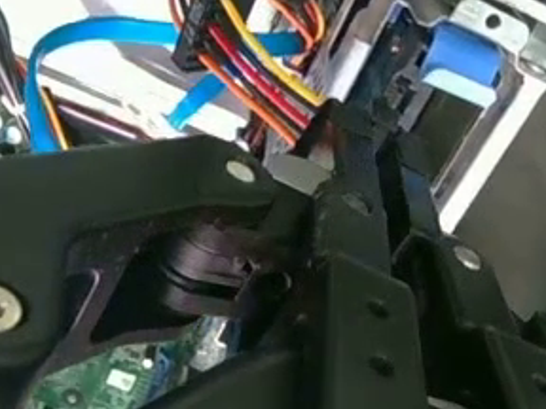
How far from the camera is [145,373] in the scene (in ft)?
1.303

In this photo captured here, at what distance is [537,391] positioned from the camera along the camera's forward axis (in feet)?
0.294

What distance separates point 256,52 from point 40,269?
92 millimetres

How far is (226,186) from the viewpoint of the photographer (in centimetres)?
11.1

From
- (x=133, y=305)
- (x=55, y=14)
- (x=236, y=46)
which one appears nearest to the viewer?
(x=133, y=305)

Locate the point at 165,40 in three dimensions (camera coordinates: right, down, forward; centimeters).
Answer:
(-2.9, -4.4, 20.6)

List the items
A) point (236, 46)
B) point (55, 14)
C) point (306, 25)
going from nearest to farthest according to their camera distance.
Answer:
point (236, 46), point (306, 25), point (55, 14)

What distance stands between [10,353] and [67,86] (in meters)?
0.277

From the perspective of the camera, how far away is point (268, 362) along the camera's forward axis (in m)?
0.085

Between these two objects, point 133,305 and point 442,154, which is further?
point 442,154

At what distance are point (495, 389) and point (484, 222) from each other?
221 millimetres

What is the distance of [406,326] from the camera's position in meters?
0.090

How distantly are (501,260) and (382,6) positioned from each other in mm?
133

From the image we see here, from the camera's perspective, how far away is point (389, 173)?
0.149 m

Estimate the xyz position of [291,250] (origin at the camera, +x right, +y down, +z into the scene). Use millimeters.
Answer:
(3, 7, 116)

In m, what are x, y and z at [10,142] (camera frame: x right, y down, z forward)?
(-0.111, -0.026, 0.325)

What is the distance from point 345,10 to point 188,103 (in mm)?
76

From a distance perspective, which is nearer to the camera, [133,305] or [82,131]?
[133,305]

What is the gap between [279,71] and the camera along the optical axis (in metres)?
0.157

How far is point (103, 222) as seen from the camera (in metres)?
0.089

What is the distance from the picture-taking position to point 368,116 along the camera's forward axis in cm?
15.4

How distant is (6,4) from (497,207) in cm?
21.9
